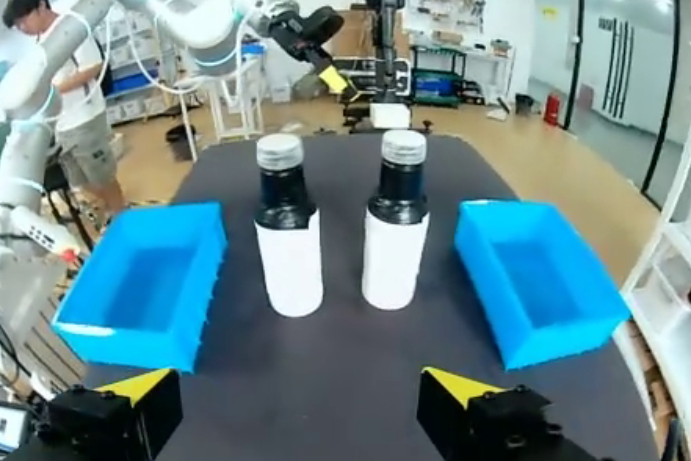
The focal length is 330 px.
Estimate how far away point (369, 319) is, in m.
0.371
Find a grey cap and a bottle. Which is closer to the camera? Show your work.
Grey cap: at (278, 151), depth ~ 26.2 cm
Bottle: at (289, 212), depth ~ 29.4 cm
Compare the depths: 26.2 < 29.4
Closer to the camera: grey cap
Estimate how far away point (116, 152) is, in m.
2.789
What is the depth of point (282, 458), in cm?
25.6
